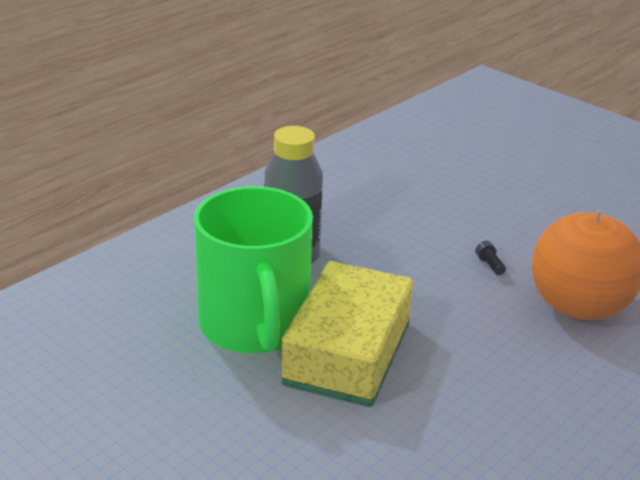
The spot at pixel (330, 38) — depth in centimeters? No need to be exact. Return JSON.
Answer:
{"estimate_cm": 365}
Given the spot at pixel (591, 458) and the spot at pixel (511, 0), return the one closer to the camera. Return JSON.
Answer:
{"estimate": "spot at pixel (591, 458)"}
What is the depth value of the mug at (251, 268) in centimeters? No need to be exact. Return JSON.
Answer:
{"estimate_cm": 68}
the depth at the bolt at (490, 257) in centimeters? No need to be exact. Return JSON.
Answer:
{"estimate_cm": 81}
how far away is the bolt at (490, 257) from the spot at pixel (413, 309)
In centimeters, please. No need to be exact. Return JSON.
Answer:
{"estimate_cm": 9}
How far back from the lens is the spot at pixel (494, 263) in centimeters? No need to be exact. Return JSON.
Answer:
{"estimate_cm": 81}
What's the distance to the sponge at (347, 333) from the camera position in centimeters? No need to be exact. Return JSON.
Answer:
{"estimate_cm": 68}
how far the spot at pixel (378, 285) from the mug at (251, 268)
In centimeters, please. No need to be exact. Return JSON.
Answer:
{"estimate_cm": 10}
